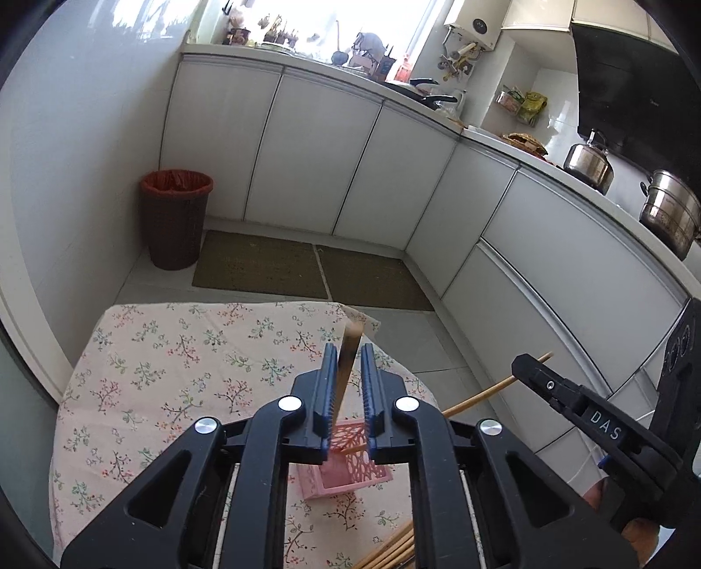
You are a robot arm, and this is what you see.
Question: Need the closer of the point at (x=345, y=313) and the point at (x=166, y=131) to the camera.
A) the point at (x=345, y=313) B) the point at (x=166, y=131)
Answer: A)

Question: Give me the range from the camera to the point at (x=544, y=139).
A) 105.8 cm B) 37.5 cm C) 63.0 cm D) 177.9 cm
Answer: A)

Question: Is the distance from the camera to the point at (x=188, y=340) greater than the distance to the point at (x=492, y=405)?
A) Yes B) No
Answer: B)

Question: Camera distance of the point at (x=326, y=93)?
A) 162.4 cm B) 38.3 cm C) 78.9 cm D) 334.4 cm
Answer: C)

Question: How far back from the lens is the point at (x=209, y=276)?
A) 151.5 cm B) 84.2 cm
Answer: B)

